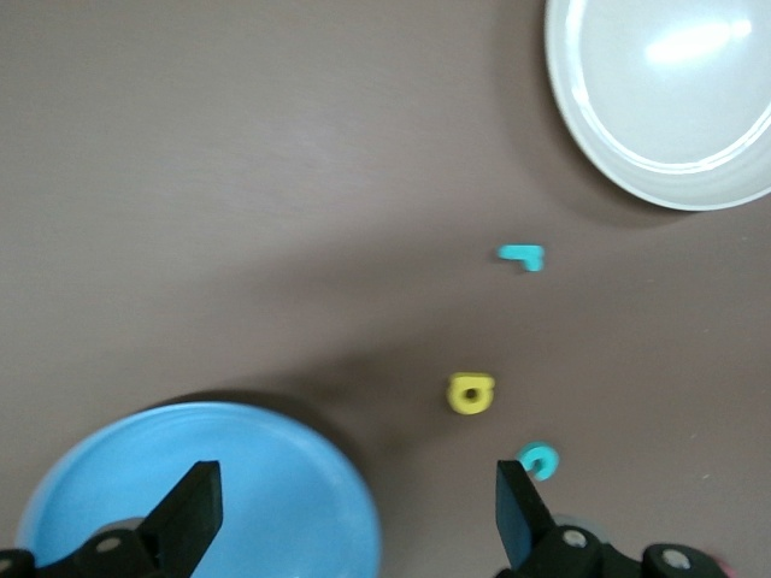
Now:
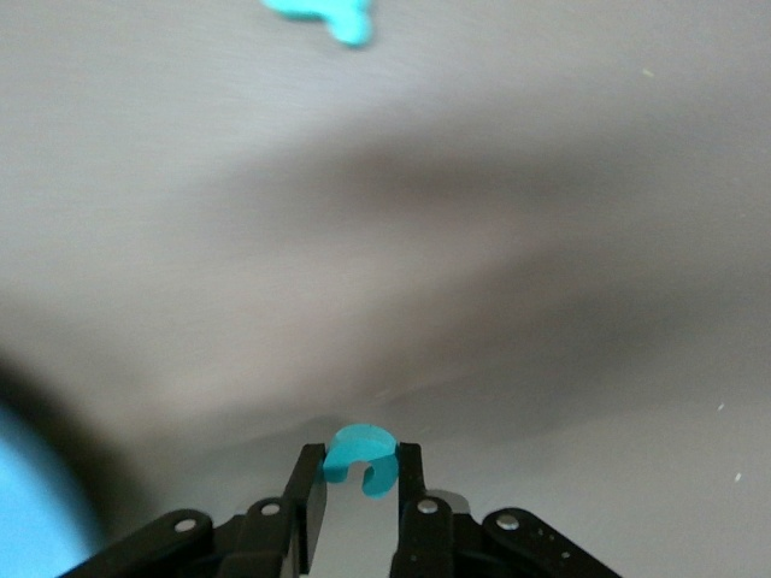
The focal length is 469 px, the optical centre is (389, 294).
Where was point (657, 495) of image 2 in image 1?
[664, 493]
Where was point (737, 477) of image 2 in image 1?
[704, 479]
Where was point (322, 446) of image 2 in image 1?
[505, 464]
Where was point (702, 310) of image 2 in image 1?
[679, 386]
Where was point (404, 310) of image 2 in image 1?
[537, 390]
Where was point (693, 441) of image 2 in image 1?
[680, 459]
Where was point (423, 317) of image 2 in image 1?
[547, 393]
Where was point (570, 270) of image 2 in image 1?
[617, 367]
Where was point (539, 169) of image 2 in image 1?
[603, 320]
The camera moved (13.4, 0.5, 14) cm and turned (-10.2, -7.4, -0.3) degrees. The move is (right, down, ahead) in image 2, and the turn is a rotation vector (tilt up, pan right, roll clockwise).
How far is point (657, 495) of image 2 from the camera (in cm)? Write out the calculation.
In image 1: (664, 493)
Lens distortion: small
Corrected for the turn = (664, 493) rotated by (10.2, 7.4, 0.3) degrees = (731, 415)
Disparity in y = 415 − 495 = -80 px
Pixels from centre = 415 − 294 = 121 px
Depth = (focal length × move down − pixels from centre × move ahead) ÷ disparity = (469 × 0.5 − 121 × 14) ÷ (-80) = (234.5 − 1694) ÷ (-80) = -1459.5 ÷ (-80) = 18.2 cm
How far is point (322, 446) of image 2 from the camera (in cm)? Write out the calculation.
In image 1: (505, 464)
Lens distortion: small
Corrected for the turn = (505, 464) rotated by (10.2, 7.4, 0.3) degrees = (564, 380)
Disparity in x = 564 − 322 = 242 px
Pixels from centre = 564 − 389 = 175 px
Depth = (focal length × move right − pixels from centre × move ahead) ÷ disparity = (469 × 13.4 − 175 × 14) ÷ 242 = (6284.6 − 2450) ÷ 242 = 3834.6 ÷ 242 = 15.8 cm
